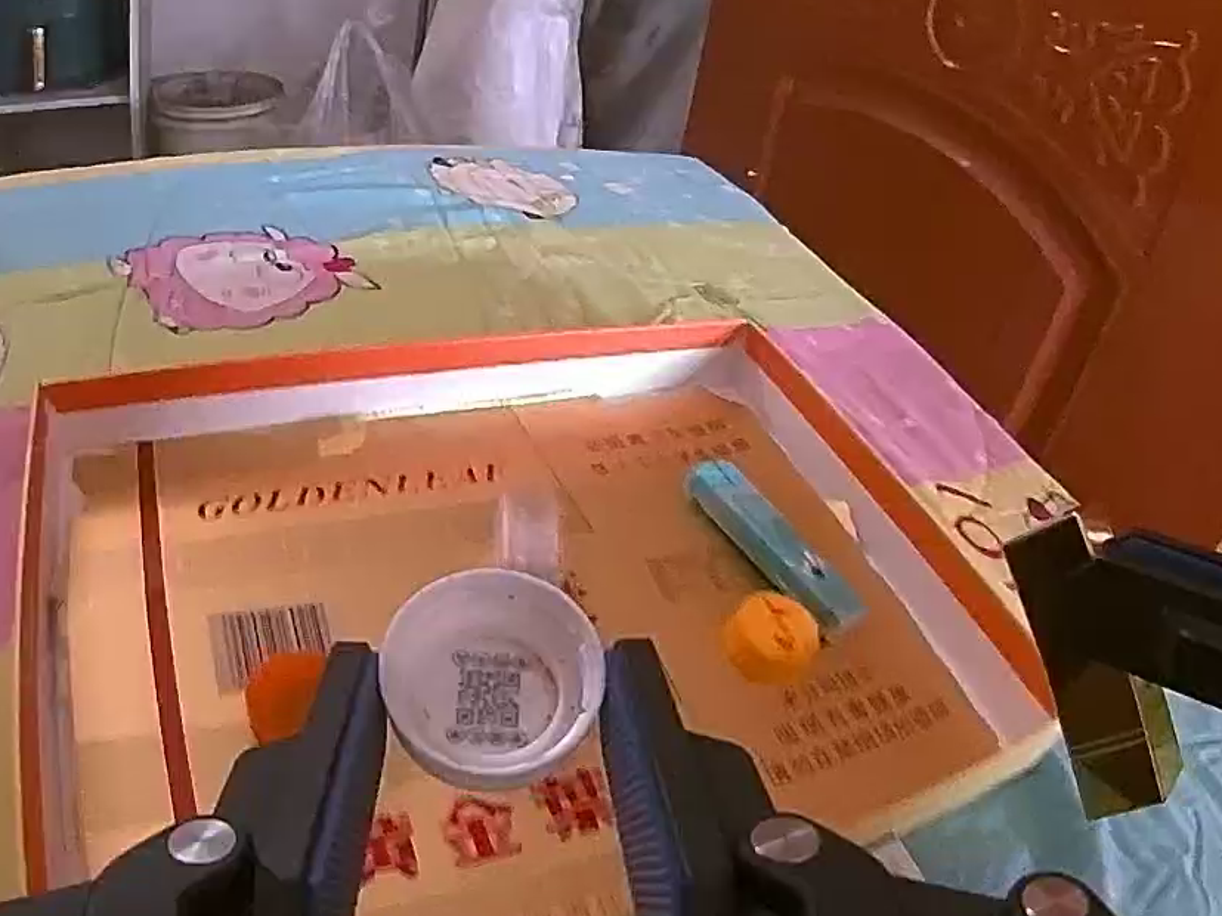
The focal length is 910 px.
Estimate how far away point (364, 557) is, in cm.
29.1
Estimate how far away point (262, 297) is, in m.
0.428
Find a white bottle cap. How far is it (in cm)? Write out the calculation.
Location: (492, 664)
Edge pixels: (492, 568), (492, 788)
Size in the image = 788 - 568 = 220 px
Physical size ~ 3.1 cm
Distance = focal length * physical size / size in the image = 910 * 3.1 / 220 = 12.8 cm
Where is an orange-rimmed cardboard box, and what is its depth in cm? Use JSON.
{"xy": [213, 517], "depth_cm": 29.7}
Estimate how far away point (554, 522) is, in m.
0.285
